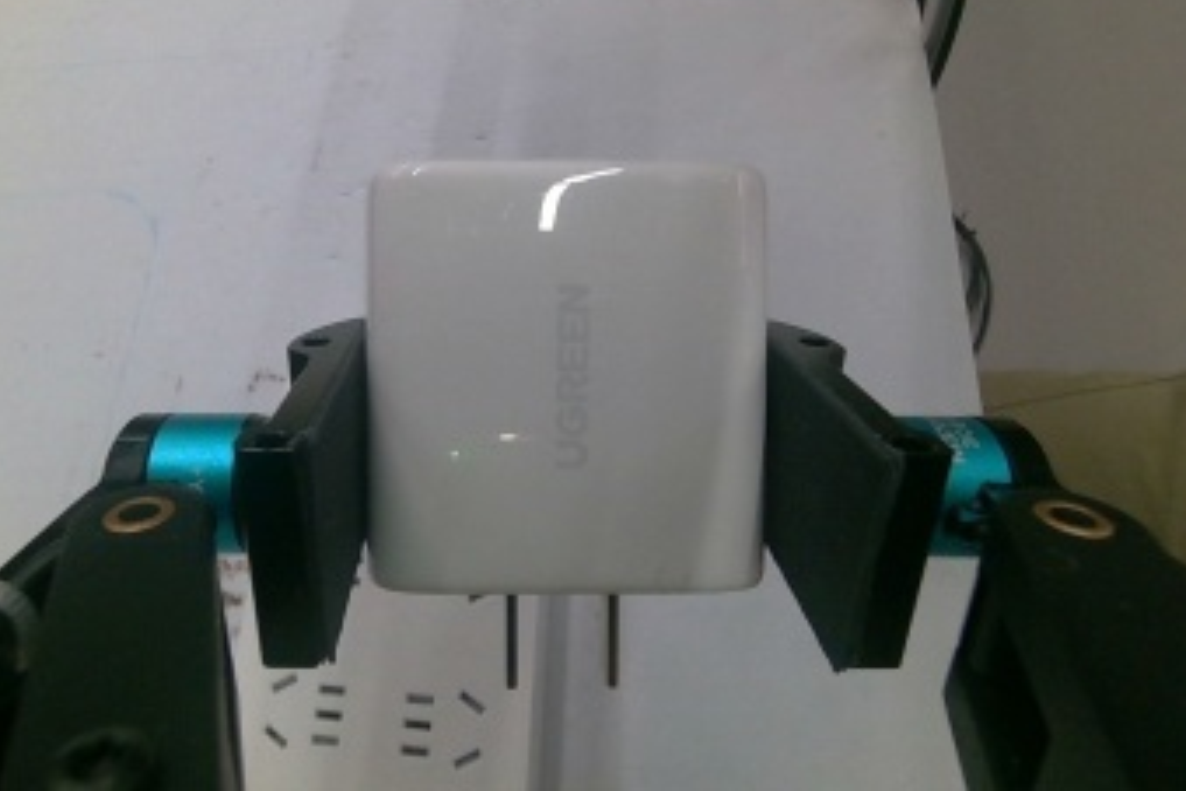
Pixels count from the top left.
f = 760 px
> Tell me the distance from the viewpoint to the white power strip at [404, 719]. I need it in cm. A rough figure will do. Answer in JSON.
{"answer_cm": 20}
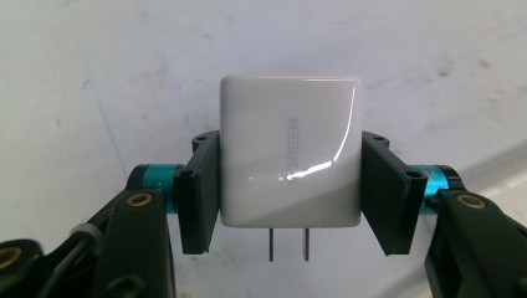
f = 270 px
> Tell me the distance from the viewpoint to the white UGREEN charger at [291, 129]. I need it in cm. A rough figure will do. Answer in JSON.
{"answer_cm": 9}
